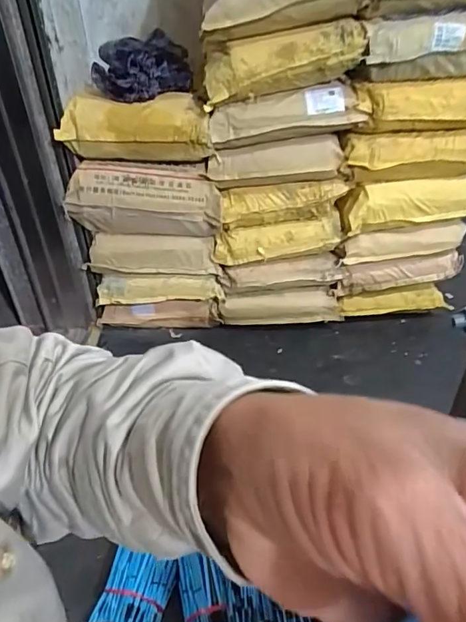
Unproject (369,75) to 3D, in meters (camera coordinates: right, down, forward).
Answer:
(0.358, -0.620, 1.209)

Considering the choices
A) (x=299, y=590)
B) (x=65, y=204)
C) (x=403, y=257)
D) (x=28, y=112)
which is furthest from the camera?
(x=403, y=257)

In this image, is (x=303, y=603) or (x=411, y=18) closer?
(x=303, y=603)

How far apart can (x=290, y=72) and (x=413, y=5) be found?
34.0cm

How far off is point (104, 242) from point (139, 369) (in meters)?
1.276

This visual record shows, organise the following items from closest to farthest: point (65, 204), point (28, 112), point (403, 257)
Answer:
point (28, 112) < point (65, 204) < point (403, 257)

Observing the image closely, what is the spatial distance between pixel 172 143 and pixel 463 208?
0.883m

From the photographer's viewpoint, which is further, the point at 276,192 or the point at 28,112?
the point at 276,192

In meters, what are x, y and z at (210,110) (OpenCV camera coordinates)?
(-0.061, -0.531, 1.207)

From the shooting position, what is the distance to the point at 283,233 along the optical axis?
1.439m

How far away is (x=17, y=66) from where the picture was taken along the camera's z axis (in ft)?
3.694

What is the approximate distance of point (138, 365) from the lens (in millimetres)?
213

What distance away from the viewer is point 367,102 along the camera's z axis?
123.9cm

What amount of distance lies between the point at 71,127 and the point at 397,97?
2.941 feet

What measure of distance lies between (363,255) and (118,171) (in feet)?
2.587

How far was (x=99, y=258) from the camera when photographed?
142.5 centimetres

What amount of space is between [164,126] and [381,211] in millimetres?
674

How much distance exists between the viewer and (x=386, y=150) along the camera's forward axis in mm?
1302

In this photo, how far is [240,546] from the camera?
13.2cm

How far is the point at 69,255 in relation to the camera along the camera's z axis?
1458 mm

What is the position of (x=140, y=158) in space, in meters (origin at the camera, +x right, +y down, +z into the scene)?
(-0.264, -0.438, 1.305)

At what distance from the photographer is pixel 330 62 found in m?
1.181
